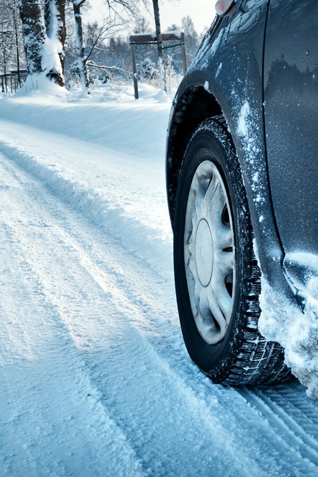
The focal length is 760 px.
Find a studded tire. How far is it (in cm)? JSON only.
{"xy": [246, 290], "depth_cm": 167.1}
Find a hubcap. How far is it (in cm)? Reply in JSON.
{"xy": [209, 253], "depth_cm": 177.3}
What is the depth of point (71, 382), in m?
1.799
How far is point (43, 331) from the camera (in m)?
1.907
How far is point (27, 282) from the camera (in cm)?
206.3
